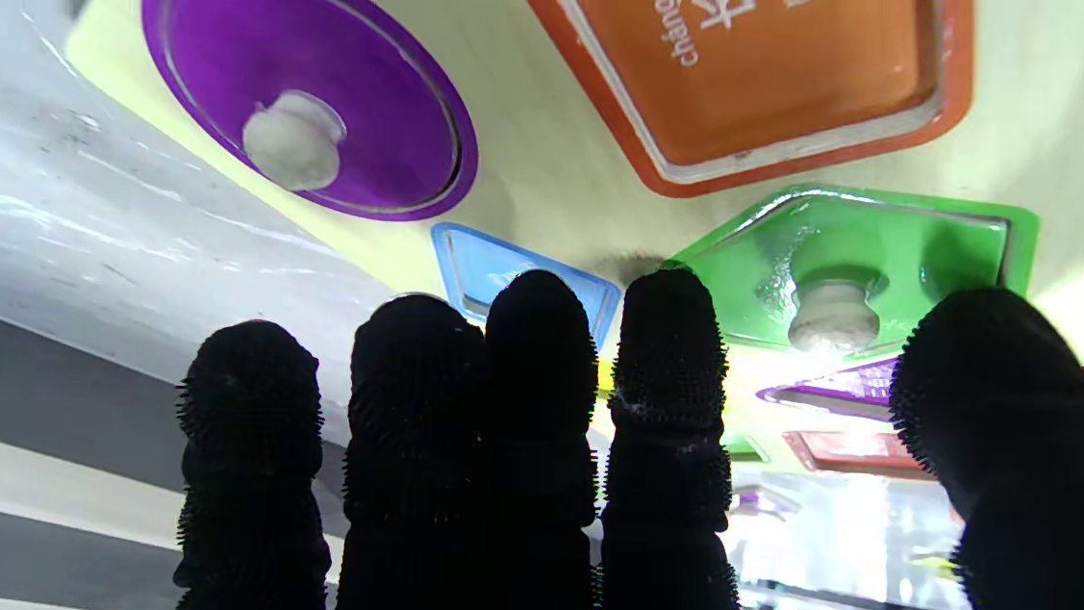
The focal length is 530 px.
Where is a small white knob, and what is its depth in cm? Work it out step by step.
Pixel: (292, 131)
Endpoints: (270, 179), (325, 102)
Apparent size = sqrt((325 - 270)^2 + (179 - 102)^2) = 95 px
True size ≈ 1.4 cm
Depth = focal length * true size / apparent size = 530 * 1.4 / 95 = 7.8 cm
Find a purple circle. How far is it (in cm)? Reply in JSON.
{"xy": [238, 49], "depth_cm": 7.3}
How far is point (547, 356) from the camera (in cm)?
8.5
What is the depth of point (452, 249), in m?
0.114
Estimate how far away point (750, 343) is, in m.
0.126
